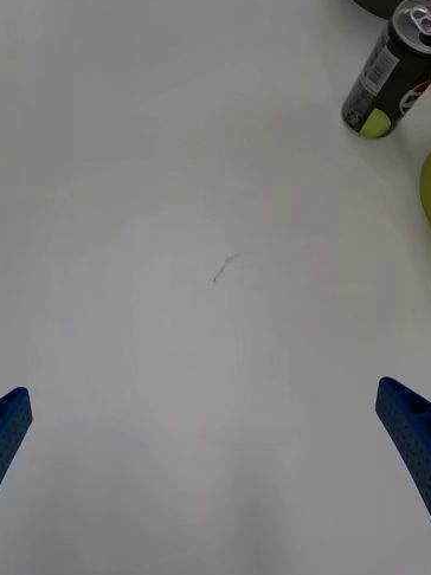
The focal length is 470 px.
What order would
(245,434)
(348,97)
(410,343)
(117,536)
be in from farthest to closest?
(348,97), (410,343), (245,434), (117,536)

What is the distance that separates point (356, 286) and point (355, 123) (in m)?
0.149

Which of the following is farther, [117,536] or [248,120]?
[248,120]

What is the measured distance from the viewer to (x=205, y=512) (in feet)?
0.976

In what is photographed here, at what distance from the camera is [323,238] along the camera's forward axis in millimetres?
376

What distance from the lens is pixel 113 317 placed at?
0.324 meters

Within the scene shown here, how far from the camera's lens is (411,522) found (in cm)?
31.9

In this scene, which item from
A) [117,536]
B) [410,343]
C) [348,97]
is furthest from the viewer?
[348,97]

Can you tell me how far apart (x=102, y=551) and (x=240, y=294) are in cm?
18.8

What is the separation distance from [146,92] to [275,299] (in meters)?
0.209

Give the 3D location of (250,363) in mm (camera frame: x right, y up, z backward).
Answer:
(25, -54, -334)

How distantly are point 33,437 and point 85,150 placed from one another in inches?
8.43

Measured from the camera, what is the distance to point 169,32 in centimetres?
41.7

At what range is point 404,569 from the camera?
1.014 ft

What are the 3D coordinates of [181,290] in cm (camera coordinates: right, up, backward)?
(-2.5, -0.2, -34.1)

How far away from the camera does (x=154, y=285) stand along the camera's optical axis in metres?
0.338

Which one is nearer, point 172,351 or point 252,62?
point 172,351

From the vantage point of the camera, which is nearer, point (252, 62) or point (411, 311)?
point (411, 311)

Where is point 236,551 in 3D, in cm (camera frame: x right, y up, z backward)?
(1.3, -16.4, -29.4)

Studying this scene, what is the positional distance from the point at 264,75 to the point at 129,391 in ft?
0.998

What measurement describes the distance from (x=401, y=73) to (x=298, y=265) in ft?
0.531

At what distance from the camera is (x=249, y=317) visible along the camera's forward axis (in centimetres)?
34.5

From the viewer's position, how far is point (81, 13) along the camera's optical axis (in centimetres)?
40.4
